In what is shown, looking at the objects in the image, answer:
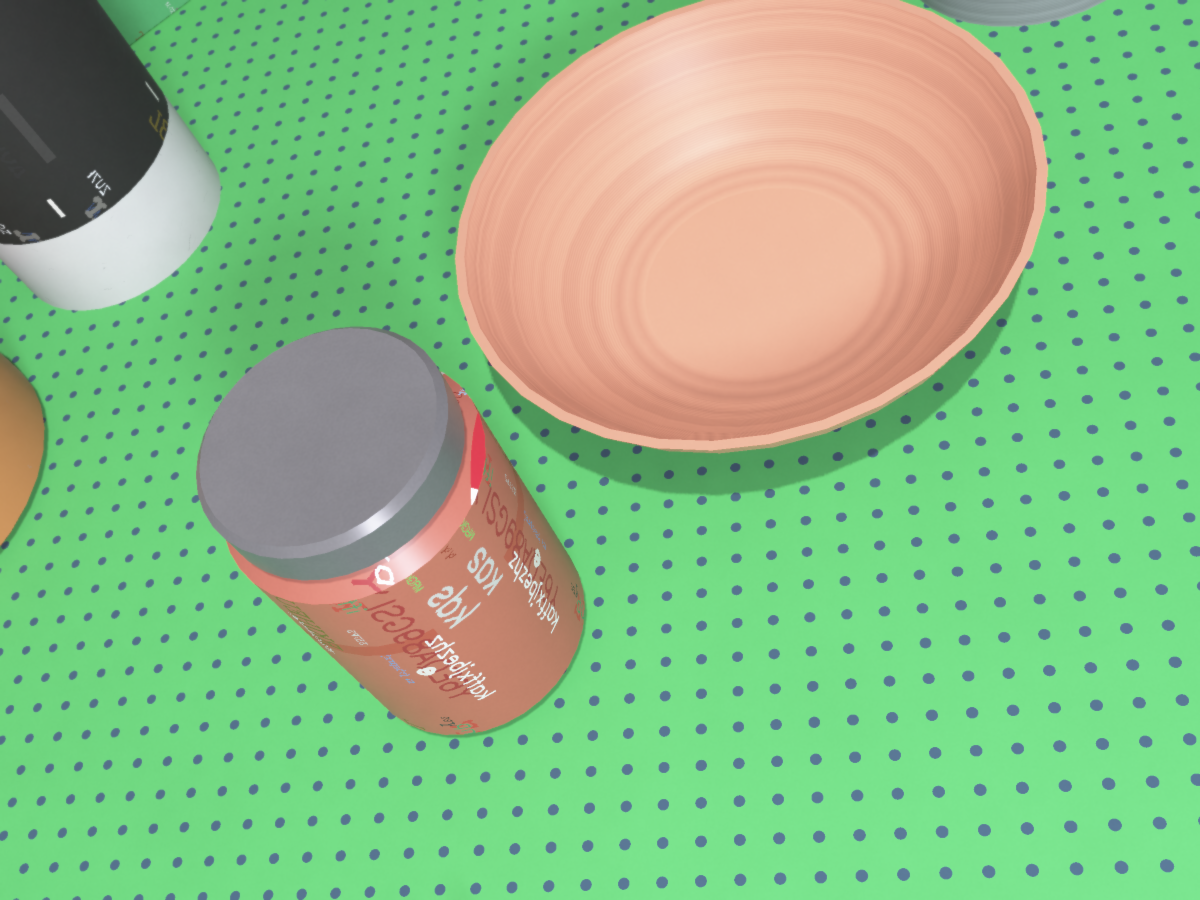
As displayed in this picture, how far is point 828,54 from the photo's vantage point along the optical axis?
0.47 m

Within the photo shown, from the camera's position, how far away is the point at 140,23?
0.62 metres

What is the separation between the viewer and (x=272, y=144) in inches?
22.24

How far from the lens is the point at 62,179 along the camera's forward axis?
0.49 m

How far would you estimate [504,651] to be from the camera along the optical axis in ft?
1.21

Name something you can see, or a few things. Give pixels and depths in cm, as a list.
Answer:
- bowl (751,221): 47.1 cm

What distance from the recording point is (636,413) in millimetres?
426

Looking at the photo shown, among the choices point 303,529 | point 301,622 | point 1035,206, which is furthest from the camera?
point 1035,206

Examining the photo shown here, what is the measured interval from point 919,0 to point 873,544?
0.726 feet

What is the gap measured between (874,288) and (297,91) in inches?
10.56

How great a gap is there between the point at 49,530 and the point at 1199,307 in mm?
381

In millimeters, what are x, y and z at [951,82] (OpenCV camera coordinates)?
(110, -115, 441)

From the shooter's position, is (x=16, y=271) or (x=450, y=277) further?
(x=16, y=271)

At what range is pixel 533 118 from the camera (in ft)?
1.54

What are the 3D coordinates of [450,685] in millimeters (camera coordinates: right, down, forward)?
(-39, 62, 370)

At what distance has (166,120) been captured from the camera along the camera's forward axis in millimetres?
524

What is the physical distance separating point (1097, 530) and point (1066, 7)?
200 mm

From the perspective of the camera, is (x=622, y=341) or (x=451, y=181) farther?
(x=451, y=181)
